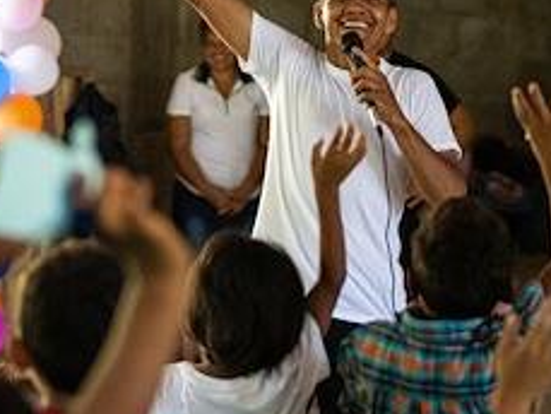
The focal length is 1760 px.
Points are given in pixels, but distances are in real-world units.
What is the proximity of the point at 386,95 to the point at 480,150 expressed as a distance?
435cm

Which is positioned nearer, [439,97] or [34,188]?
[34,188]

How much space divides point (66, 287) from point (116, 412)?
0.47 metres

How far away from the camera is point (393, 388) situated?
7.75ft

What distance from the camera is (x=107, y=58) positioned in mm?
6967

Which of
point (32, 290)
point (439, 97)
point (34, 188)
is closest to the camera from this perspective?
point (34, 188)

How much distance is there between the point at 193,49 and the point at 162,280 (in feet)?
20.0

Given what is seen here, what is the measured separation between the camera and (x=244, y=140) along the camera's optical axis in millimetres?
6249

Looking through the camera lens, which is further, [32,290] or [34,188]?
[32,290]

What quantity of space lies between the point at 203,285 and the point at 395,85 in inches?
44.0

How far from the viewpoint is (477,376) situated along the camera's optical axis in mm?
2315

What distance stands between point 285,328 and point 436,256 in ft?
0.73

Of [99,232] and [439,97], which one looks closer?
[99,232]

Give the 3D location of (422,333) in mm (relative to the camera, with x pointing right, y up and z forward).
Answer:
(196, -169, 2354)

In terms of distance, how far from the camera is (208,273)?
232 centimetres

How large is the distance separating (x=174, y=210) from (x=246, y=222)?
0.44 metres

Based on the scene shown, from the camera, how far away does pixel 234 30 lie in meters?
3.39

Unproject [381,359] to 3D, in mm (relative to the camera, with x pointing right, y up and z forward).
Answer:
(142, -205, 2366)

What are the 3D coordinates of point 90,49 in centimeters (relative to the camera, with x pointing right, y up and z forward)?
(-73, 62, 690)

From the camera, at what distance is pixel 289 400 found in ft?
7.85

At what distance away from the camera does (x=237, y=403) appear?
2.36 meters

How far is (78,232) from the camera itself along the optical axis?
4.60 m

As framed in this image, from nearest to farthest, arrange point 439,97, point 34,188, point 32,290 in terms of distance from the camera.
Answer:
point 34,188
point 32,290
point 439,97
